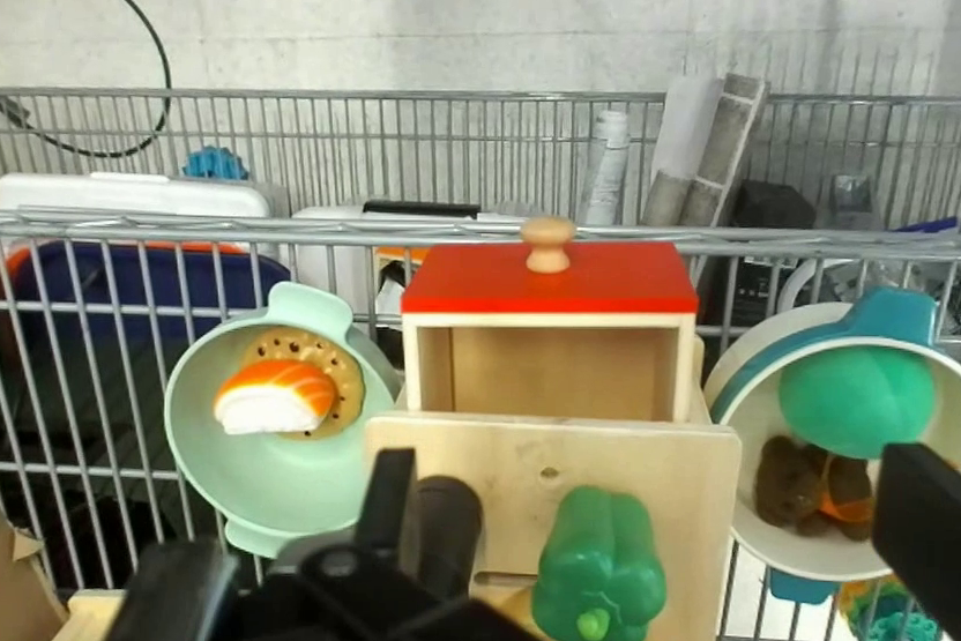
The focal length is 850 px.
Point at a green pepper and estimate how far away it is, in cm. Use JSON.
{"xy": [600, 574], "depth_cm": 28.9}
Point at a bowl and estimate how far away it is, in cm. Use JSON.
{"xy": [287, 484], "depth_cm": 45.4}
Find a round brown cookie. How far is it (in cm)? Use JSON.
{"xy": [282, 343], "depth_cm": 43.1}
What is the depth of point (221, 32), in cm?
107.7
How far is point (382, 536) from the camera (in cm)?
12.3
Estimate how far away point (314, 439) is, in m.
0.46
